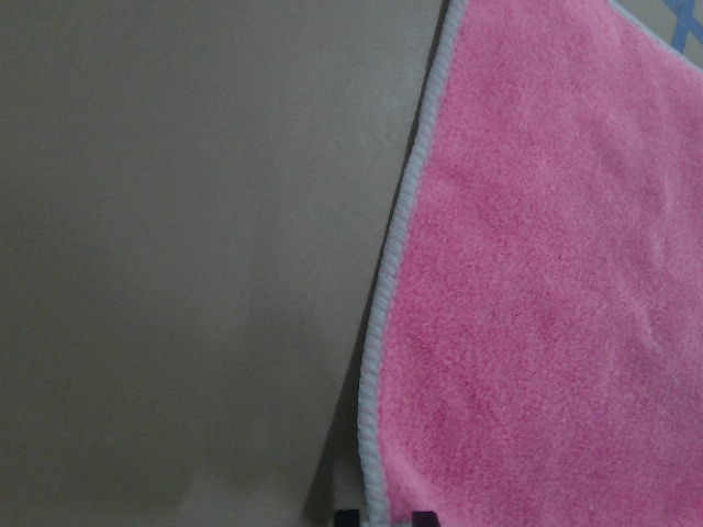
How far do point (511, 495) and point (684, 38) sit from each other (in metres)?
0.250

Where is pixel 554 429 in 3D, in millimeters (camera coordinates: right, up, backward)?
(83, -67, -209)

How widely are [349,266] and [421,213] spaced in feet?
0.114

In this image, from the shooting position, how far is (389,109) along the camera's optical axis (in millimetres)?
188

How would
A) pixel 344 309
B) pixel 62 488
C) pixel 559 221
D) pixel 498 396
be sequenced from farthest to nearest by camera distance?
1. pixel 559 221
2. pixel 498 396
3. pixel 344 309
4. pixel 62 488

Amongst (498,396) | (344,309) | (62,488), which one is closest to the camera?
(62,488)

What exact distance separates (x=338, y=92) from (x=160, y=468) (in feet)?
0.437

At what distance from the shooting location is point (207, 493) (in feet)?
0.498

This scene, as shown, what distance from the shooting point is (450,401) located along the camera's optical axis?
187mm

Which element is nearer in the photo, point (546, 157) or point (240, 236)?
point (240, 236)

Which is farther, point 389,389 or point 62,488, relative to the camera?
point 389,389

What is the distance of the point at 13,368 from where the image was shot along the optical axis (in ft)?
0.435

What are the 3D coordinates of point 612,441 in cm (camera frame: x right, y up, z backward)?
(11.4, -7.7, -22.3)

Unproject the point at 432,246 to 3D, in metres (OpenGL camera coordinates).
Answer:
(0.030, 0.007, -0.189)

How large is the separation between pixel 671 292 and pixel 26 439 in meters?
0.267

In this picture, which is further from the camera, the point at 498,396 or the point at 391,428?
the point at 498,396

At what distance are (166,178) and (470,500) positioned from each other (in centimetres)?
15.6

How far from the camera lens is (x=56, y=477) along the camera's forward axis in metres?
0.135

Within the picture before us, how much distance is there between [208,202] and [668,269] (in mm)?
217

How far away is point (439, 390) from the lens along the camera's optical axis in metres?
0.186

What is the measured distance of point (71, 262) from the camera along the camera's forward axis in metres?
0.140

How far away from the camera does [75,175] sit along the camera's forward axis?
14.2 cm

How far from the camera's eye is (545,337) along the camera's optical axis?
210 mm
